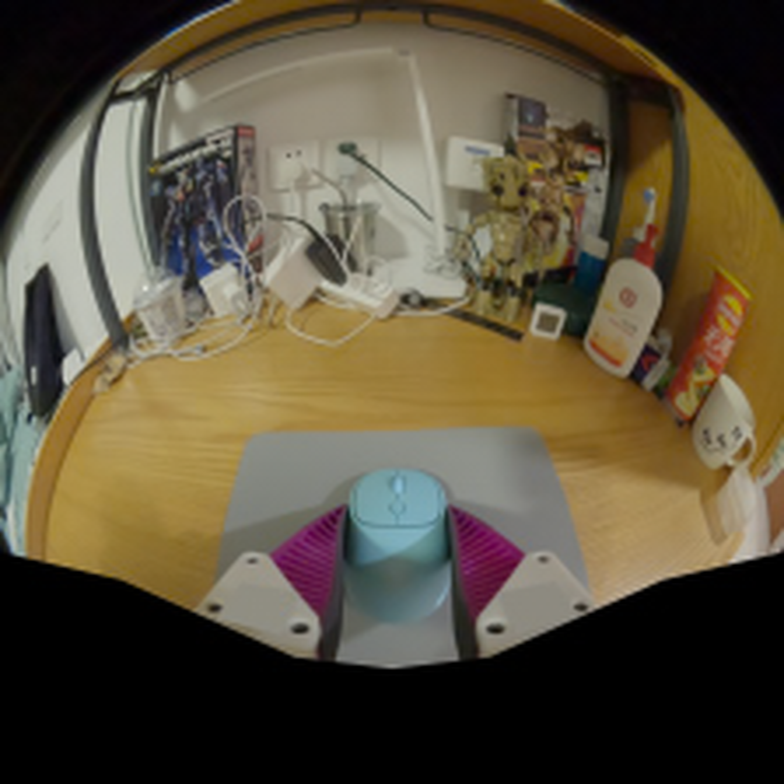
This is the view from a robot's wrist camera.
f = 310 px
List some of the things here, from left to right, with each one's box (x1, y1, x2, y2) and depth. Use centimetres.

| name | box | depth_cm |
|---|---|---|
| blue robot model box | [150, 126, 262, 287] | 31.4 |
| white power adapter | [200, 262, 248, 318] | 38.1 |
| gray mouse pad | [217, 427, 588, 665] | 22.4 |
| white power adapter | [266, 238, 322, 312] | 37.4 |
| white power strip | [318, 276, 399, 318] | 37.3 |
| white power adapter | [336, 154, 360, 178] | 38.5 |
| small white square device | [444, 136, 504, 192] | 35.1 |
| gold robot figurine | [455, 154, 528, 322] | 38.0 |
| small white square device | [528, 304, 567, 340] | 36.0 |
| blue bottle | [574, 234, 609, 294] | 40.5 |
| white pump bottle | [584, 224, 662, 378] | 26.6 |

